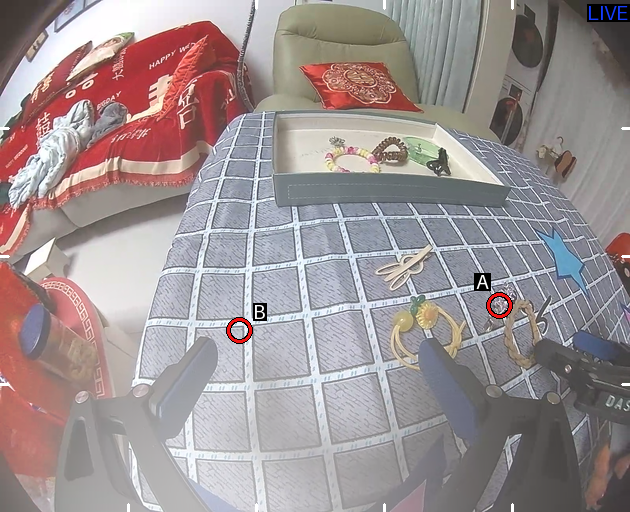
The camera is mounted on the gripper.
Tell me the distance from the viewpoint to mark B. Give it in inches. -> Roughly 5.8 in
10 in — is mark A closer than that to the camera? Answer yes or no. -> Yes
